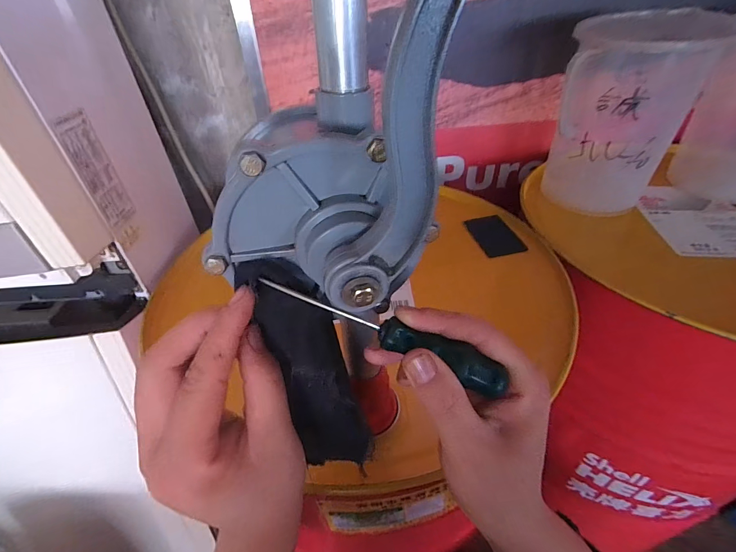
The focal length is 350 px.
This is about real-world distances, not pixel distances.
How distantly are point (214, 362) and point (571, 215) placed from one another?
2.317ft

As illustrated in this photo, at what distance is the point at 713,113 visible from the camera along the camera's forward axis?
0.63 m

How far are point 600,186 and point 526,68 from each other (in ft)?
0.92

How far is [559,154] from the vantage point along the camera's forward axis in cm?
60.7

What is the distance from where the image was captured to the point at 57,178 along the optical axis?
379mm

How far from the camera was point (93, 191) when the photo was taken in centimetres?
42.2

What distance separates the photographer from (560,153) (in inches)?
23.81

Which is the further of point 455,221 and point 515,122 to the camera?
point 515,122

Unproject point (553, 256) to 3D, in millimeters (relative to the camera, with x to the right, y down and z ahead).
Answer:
(264, -27, 503)

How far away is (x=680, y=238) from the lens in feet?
1.79

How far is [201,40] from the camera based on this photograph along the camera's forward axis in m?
0.63

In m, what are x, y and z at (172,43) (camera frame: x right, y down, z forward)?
(-0.355, -0.422, 0.633)

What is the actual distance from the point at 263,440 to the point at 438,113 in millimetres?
707

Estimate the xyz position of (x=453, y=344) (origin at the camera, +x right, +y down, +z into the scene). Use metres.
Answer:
(0.043, 0.034, 0.181)

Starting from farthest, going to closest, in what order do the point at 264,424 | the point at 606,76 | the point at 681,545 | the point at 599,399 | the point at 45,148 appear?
the point at 681,545
the point at 599,399
the point at 606,76
the point at 45,148
the point at 264,424

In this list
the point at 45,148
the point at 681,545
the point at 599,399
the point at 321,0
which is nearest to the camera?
the point at 321,0

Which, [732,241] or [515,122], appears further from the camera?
[515,122]

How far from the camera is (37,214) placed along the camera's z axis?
0.37 meters

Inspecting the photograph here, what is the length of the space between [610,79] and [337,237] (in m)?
0.55

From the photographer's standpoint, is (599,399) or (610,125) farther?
(599,399)

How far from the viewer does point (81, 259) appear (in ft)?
1.36

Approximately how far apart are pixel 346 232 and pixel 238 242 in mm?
57

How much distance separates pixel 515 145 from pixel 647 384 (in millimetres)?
519
